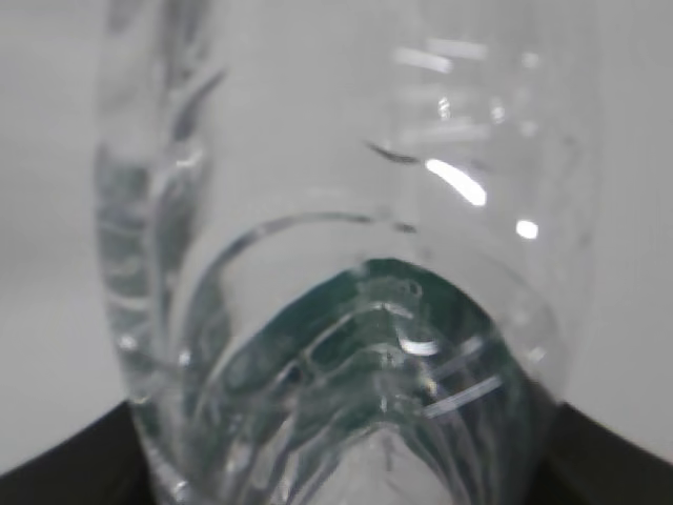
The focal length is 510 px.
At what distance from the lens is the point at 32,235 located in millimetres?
261

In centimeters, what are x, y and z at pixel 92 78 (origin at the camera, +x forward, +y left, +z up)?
(27.8, 13.2, 8.3)

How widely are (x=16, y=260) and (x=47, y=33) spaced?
0.384 feet

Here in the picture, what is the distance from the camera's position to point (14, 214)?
259 mm

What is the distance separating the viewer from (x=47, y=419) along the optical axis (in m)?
0.263

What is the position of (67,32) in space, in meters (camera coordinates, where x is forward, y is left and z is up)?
(0.274, 0.143, 0.106)

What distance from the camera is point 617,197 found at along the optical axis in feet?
1.113

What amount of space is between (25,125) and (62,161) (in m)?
0.024

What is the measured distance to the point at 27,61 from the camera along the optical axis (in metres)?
0.262

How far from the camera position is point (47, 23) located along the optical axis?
26.6cm

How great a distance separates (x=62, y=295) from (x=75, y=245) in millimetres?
26

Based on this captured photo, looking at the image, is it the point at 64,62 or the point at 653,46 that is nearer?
the point at 64,62

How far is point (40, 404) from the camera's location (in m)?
0.260

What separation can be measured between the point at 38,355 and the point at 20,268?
44 mm

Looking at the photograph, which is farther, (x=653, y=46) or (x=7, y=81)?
(x=653, y=46)

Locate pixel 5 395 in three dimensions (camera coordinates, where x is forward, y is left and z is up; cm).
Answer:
(25.7, 16.5, -8.0)

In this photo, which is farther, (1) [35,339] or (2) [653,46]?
(2) [653,46]

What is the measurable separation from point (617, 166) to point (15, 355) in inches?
14.56

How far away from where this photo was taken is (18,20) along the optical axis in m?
0.254

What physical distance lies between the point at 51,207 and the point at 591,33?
0.363 m

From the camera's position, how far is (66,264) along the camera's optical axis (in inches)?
10.56
